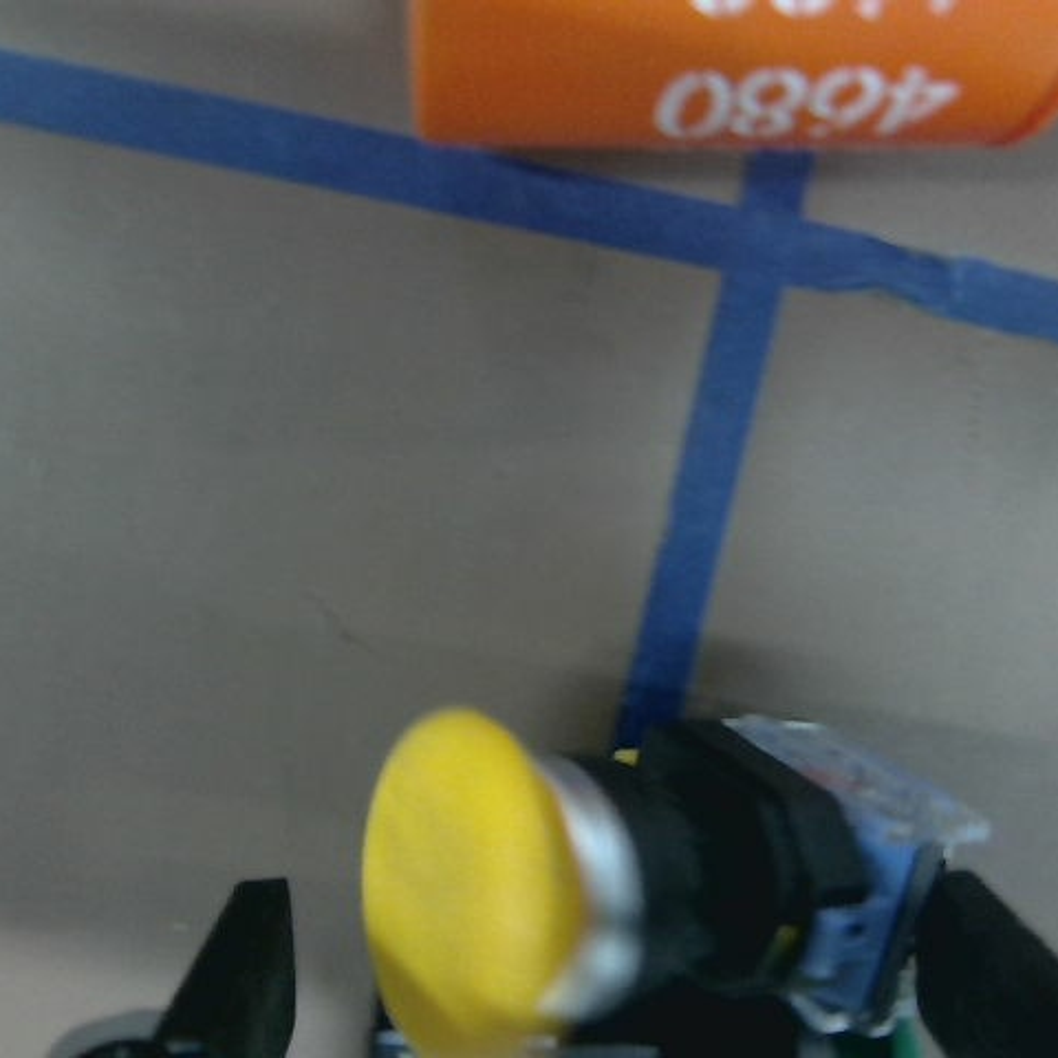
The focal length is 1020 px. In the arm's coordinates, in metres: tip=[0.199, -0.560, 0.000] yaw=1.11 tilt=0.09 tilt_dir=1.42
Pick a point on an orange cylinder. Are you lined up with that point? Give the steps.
Orange cylinder: at (512, 71)
Going straight down, the gripper lands at: (594, 899)
Error right in the picture: about -0.012 m
Error up in the picture: about 0.115 m
Picture right, in the arm's axes = (cos(yaw), sin(yaw)) = (cos(1.11), sin(1.11)) = (0.445, 0.896)
Picture up, in the arm's axes = (-sin(yaw), cos(yaw)) = (-0.896, 0.445)
Move = error right * picture right + error up * picture up = -0.012 * (0.445, 0.896) + 0.115 * (-0.896, 0.445) = (-0.108, 0.040) m
New position = tip + move = (0.199, -0.560) + (-0.108, 0.040) = (0.091, -0.520) m
Distance to move = sqrt((-0.108)^2 + 0.040^2) = 0.115 m
Lined up (within 0.02 m)? 0.115 >= 0.02, so no
